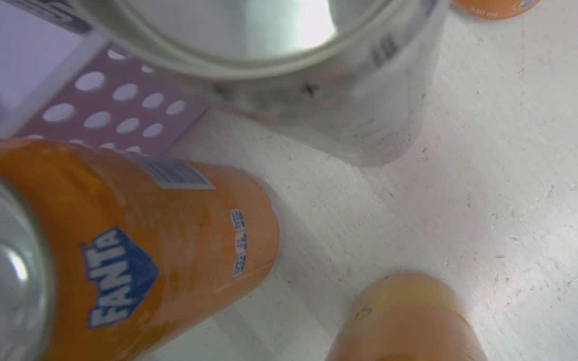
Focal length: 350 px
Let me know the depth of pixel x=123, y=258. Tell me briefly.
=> Pixel x=123, y=258 sits about 9.9 cm away.
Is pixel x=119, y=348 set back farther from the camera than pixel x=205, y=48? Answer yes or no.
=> yes
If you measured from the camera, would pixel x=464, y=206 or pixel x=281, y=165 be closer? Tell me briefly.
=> Pixel x=464, y=206 is nearer the lens.
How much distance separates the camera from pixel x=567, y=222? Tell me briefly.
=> Close to 15.1 cm.
